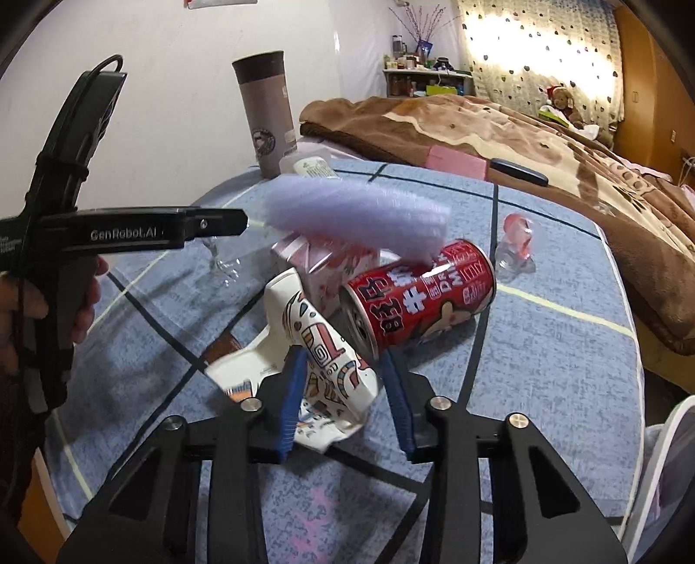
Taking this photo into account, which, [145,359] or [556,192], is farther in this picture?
[556,192]

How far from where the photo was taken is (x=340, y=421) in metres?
0.11

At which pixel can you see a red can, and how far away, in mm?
[426, 294], 129 mm

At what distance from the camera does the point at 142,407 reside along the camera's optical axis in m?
0.14

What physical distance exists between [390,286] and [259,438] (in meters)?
0.09

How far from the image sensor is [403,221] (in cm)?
12.8

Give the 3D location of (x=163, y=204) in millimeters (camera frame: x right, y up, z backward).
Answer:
(-710, 339, -866)

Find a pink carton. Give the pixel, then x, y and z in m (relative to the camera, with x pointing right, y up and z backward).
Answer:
(325, 265), at (-0.008, 0.013, -0.145)

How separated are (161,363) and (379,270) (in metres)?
0.17

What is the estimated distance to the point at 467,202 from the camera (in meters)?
0.27

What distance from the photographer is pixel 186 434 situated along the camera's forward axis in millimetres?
62

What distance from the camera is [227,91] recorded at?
2.814 ft

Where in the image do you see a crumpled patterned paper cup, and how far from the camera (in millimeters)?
(312, 348), 111 millimeters

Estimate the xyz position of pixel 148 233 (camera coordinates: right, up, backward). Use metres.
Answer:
(-0.086, 0.025, -0.096)

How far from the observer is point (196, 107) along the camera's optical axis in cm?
78.4

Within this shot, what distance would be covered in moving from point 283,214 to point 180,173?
1049 mm

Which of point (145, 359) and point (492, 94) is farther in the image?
point (492, 94)

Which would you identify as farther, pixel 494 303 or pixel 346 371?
pixel 494 303

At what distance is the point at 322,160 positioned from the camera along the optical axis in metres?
0.27
